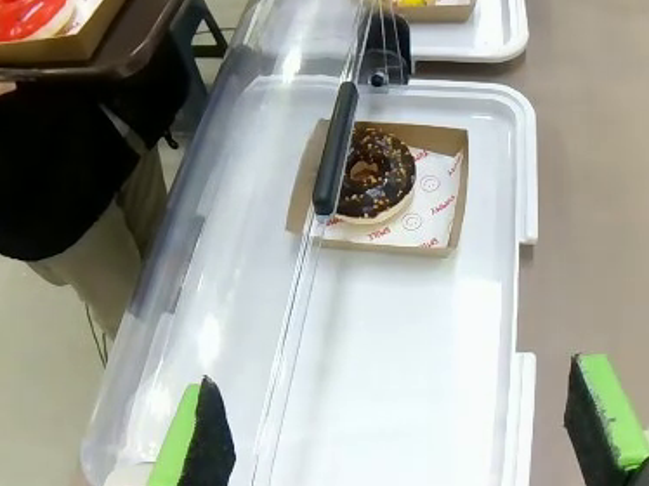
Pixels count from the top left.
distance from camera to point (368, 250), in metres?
0.523
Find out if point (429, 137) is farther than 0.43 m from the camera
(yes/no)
yes
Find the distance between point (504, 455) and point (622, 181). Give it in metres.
0.289
